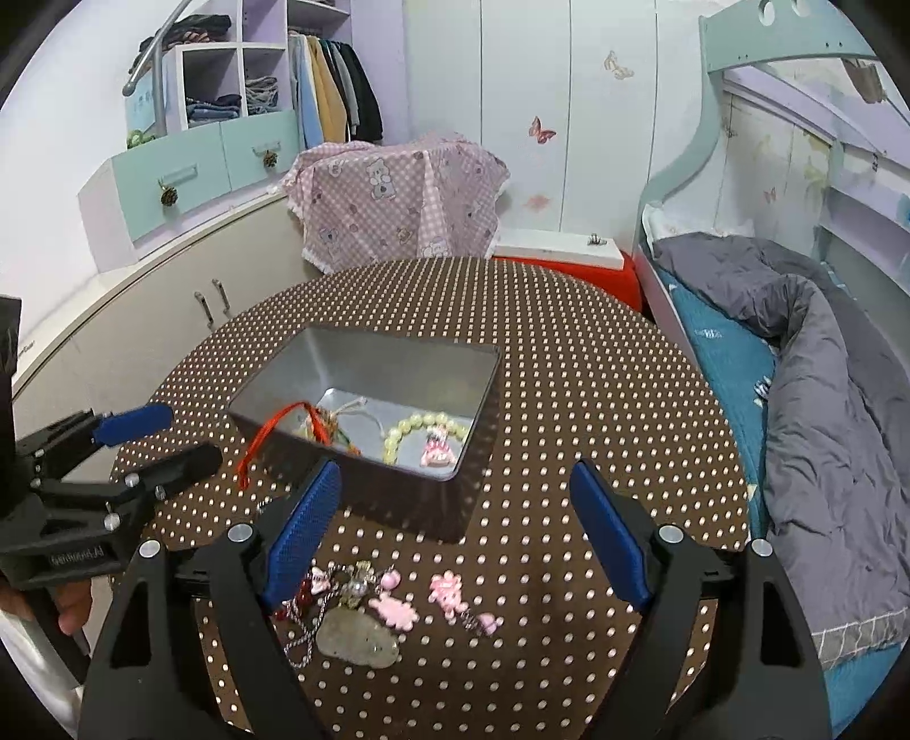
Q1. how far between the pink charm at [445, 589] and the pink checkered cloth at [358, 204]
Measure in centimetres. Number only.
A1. 104.5

